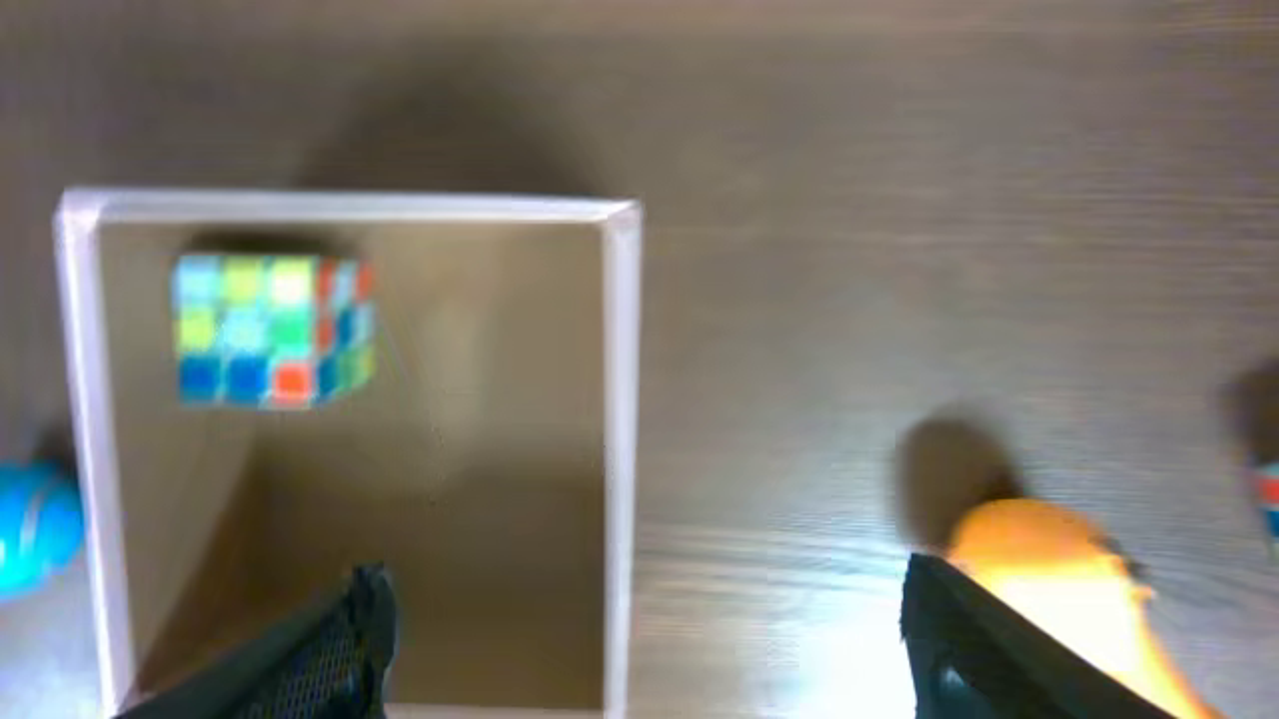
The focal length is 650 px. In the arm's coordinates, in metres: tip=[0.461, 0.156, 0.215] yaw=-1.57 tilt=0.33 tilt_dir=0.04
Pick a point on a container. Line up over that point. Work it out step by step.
Container: at (454, 476)
Going straight down, the gripper lands at: (641, 382)
Offset right in the image ≈ -0.093 m
Offset up in the image ≈ -0.049 m
Image right, in the arm's axes = (cos(yaw), sin(yaw)) = (cos(-1.57), sin(-1.57)) = (0.001, -1.000)
Image up, in the arm's axes = (-sin(yaw), cos(yaw)) = (1.000, 0.001)
Move = offset right × image right + offset up × image up = -0.093 × (0.001, -1.000) + (-0.049) × (1.000, 0.001) = (-0.049, 0.093) m
Goal = tip + move = (0.461, 0.156) + (-0.049, 0.093) = (0.412, 0.249) m
Distance to move = √((-0.049)² + 0.093²) = 0.105 m
Lined up before the move (within 0.02 m)? 0.105 ≥ 0.02, so no
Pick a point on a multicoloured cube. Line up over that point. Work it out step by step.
Multicoloured cube: at (272, 310)
Going straight down, the gripper lands at: (641, 382)
Offset right in the image ≈ -0.147 m
Offset up in the image ≈ 0.035 m
Image right, in the arm's axes = (cos(yaw), sin(yaw)) = (cos(-1.57), sin(-1.57)) = (0.001, -1.000)
Image up, in the arm's axes = (-sin(yaw), cos(yaw)) = (1.000, 0.001)
Move = offset right × image right + offset up × image up = -0.147 × (0.001, -1.000) + 0.035 × (1.000, 0.001) = (0.035, 0.147) m
Goal = tip + move = (0.461, 0.156) + (0.035, 0.147) = (0.496, 0.303) m
Distance to move = √(0.035² + 0.147²) = 0.151 m
Lined up before the move (within 0.02 m)? 0.151 ≥ 0.02, so no
